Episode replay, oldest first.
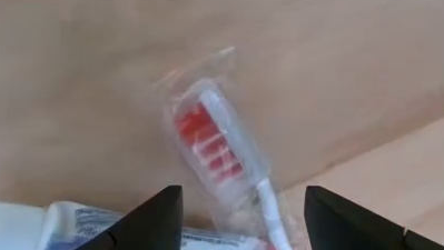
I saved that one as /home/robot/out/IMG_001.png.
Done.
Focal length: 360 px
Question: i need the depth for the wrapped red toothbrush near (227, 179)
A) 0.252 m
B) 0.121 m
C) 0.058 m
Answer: B

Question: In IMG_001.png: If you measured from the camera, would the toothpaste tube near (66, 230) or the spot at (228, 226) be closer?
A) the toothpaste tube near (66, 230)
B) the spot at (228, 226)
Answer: A

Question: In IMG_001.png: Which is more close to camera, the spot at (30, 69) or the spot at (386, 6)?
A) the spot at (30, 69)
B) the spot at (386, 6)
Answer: A

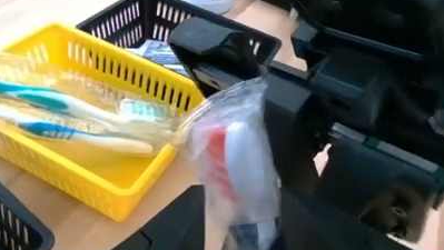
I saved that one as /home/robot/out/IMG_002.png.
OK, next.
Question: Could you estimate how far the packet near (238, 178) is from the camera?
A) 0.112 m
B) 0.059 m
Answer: A

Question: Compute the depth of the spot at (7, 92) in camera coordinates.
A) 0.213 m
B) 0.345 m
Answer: A

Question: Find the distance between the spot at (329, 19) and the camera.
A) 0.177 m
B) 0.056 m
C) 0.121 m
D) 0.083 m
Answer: C

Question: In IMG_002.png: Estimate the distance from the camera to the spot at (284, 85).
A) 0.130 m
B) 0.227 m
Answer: A

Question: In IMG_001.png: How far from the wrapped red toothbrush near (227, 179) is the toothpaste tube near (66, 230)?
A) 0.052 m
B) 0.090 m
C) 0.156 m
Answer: A

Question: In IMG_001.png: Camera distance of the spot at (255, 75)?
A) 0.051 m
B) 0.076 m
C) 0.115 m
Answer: C

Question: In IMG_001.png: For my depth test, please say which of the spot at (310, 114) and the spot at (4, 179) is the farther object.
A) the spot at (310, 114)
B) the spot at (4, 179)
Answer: A

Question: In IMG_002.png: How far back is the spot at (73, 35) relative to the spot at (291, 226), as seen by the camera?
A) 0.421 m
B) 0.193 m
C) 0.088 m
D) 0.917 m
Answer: B

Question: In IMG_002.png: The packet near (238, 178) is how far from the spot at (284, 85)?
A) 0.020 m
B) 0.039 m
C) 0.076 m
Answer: B

